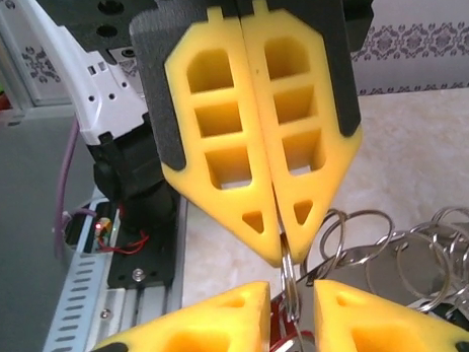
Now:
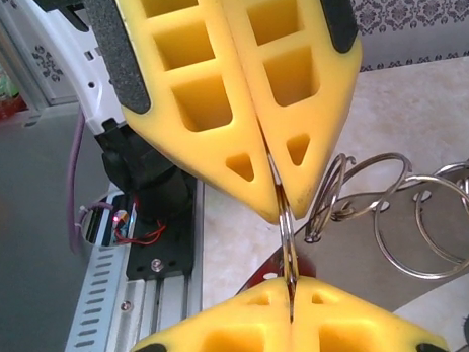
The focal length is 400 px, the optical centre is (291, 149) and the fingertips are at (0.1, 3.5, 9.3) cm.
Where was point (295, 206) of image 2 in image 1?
[296, 257]
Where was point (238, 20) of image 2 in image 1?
[265, 103]
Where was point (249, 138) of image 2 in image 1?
[263, 199]
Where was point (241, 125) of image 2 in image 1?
[258, 188]
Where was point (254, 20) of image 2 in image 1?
[277, 103]
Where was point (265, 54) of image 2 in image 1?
[284, 132]
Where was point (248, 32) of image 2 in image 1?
[272, 114]
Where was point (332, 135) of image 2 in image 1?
[330, 201]
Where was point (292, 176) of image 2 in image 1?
[295, 233]
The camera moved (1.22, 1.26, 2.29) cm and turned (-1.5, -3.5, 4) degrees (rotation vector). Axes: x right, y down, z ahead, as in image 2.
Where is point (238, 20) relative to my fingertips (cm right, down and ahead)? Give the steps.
Match in image 1: (265, 103)
Lens distortion: small
With the camera's turn undone = (265, 103) rotated by (1.5, 3.5, -4) degrees = (286, 94)
Shift in y = 94 - 20 = 74 px
Pixels from centre = 94 - 149 = -55 px
Depth = (focal length * move down - pixels from centre * move ahead) / shift = (400 * 1.26 - (-55) * 2.29) / 74 = (504 - (-125.95)) / 74 = 629.95 / 74 = 8.5 cm
Right of the camera = (x - centre x) * depth / focal length = (238 - 291) * 8.5 / 400 = -1.1 cm
Down from the camera = (y - centre y) * depth / focal length = (20 - 149) * 8.5 / 400 = -2.7 cm
Offset = (right, down, depth) - fingertips = (-1.1, -2.7, 8.5) - (0.1, 3.5, 9.3) = (-1.2, -6.2, -0.8) cm
If I closed now, would that point be between the fingertips? no
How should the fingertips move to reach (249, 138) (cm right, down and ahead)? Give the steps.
Match in image 1: (263, 199)
Lens distortion: small
With the camera's turn undone = (263, 199) rotated by (1.5, 3.5, -4) degrees = (291, 189)
Shift in y = 189 - 138 = 51 px
Pixels from centre = 189 - 149 = 40 px
Depth = (focal length * move down - pixels from centre * move ahead) / shift = (400 * 1.26 - 40 * 2.29) / 51 = (504 - 91.6) / 51 = 412.4 / 51 = 8.1 cm
Right of the camera = (x - centre x) * depth / focal length = (249 - 291) * 8.1 / 400 = -0.9 cm
Down from the camera = (y - centre y) * depth / focal length = (138 - 149) * 8.1 / 400 = -0.2 cm
Offset = (right, down, depth) - fingertips = (-0.9, -0.2, 8.1) - (0.1, 3.5, 9.3) = (-1.0, -3.7, -1.2) cm
If I closed now, would that point be between the fingertips? no
